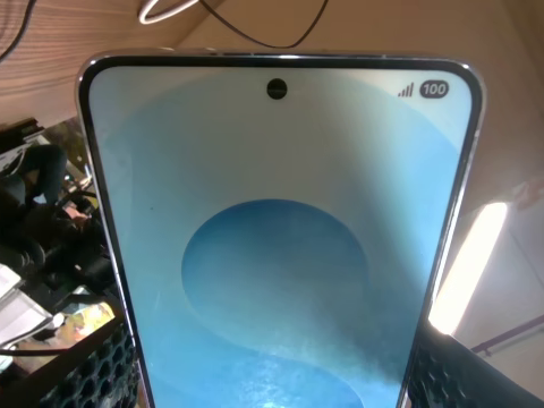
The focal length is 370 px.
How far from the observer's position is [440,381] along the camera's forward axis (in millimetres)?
76

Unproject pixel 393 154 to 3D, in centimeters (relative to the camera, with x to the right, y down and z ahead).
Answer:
(2.3, -0.9, 6.8)

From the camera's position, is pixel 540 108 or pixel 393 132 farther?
pixel 540 108

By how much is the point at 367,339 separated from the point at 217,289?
0.038 meters

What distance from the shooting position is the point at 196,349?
9.1 centimetres

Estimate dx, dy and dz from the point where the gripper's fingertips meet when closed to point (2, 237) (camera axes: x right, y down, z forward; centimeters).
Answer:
(-30.3, 0.3, 31.8)

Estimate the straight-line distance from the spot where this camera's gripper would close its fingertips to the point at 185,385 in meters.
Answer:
0.027

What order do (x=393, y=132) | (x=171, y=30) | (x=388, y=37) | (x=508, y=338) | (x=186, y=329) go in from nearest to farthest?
(x=393, y=132), (x=186, y=329), (x=171, y=30), (x=388, y=37), (x=508, y=338)

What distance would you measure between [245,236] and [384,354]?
0.153 ft

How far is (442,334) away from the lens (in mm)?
81

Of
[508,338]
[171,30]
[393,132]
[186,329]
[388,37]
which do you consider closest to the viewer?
[393,132]

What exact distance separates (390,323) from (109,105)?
7.5 centimetres

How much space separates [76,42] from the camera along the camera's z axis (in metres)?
0.416

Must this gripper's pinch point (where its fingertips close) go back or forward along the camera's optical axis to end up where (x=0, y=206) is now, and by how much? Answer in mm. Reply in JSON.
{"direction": "forward", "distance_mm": 328}

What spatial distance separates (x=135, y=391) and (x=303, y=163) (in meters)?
0.075

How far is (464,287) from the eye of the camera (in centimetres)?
216.7

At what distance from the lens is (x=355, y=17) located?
751 mm

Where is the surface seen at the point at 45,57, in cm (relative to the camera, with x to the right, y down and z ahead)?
(-24.1, -15.6, 39.1)

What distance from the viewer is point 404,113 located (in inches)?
2.56

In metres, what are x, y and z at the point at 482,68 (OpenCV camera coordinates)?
(0.461, -0.297, 0.795)

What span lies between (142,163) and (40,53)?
0.395 meters

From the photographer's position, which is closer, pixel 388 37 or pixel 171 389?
pixel 171 389

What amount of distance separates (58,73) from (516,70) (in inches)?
34.80

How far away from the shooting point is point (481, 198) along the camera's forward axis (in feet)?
3.042

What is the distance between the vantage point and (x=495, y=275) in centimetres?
241.8

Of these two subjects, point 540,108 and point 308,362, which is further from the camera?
point 540,108

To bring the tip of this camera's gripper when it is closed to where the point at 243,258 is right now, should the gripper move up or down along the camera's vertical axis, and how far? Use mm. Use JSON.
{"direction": "up", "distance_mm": 22}
